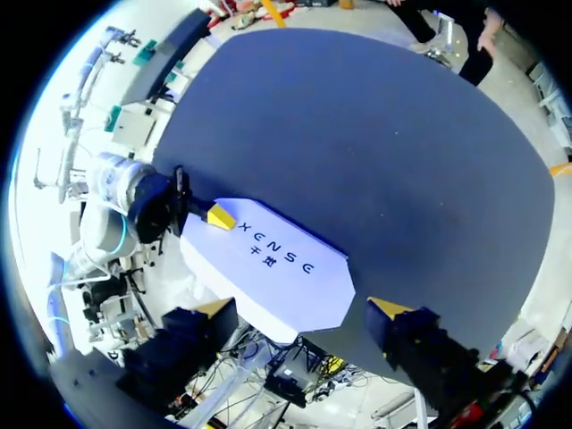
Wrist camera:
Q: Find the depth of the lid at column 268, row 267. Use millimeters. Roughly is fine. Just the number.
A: 227
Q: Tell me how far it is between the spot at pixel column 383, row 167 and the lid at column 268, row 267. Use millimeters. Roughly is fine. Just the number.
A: 241
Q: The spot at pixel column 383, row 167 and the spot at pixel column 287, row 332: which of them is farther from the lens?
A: spot at pixel column 383, row 167
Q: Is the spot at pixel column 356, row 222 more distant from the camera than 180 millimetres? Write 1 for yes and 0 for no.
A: 1
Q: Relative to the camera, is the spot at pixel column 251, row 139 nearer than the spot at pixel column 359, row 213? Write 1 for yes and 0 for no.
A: 0
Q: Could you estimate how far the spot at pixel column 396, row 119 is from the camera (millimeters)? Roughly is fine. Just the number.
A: 264
